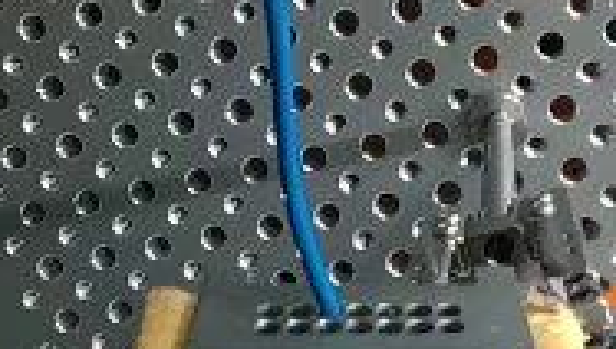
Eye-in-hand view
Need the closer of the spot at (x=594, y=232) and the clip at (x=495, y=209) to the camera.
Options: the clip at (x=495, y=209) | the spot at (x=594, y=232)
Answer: the clip at (x=495, y=209)
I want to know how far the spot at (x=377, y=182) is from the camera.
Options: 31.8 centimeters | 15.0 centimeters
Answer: 31.8 centimeters
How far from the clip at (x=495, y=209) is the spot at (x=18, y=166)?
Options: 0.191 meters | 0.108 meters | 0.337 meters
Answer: 0.191 meters
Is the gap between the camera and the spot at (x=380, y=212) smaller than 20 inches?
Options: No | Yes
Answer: Yes
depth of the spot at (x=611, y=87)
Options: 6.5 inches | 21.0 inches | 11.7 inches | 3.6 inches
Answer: 11.7 inches
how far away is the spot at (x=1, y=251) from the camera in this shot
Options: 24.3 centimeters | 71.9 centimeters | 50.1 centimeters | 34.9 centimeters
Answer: 34.9 centimeters
